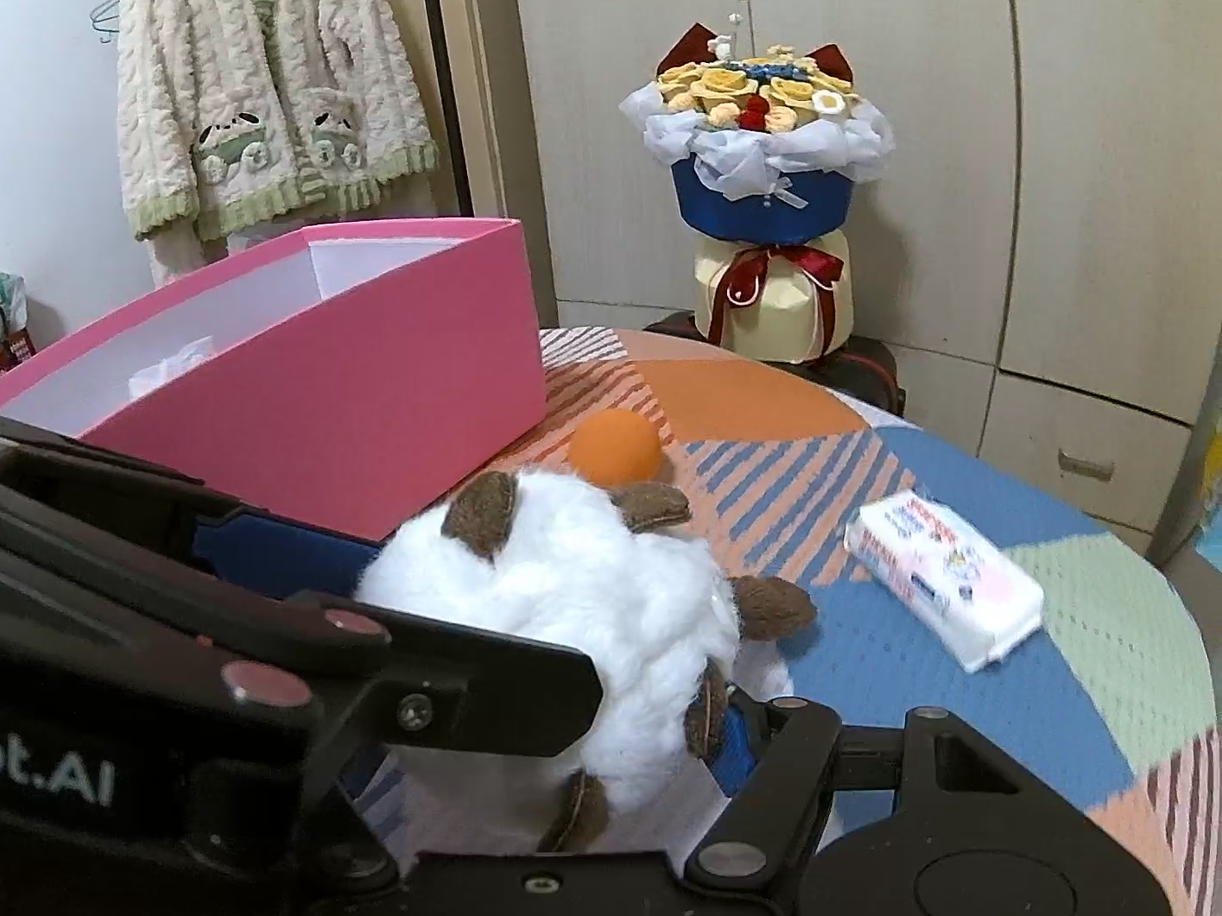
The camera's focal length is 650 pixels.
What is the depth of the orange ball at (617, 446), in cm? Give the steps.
True size ≈ 4.1 cm
Endpoints: (567, 455), (659, 439)
Size in the image = √((659 − 567)² + (455 − 439)²) = 93 px
Distance from the camera = focal length × true size ÷ size in the image = 650 × 4.1 ÷ 93 = 28.7 cm
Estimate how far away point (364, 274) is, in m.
0.38
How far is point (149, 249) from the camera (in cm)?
84.8
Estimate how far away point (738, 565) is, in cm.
23.8
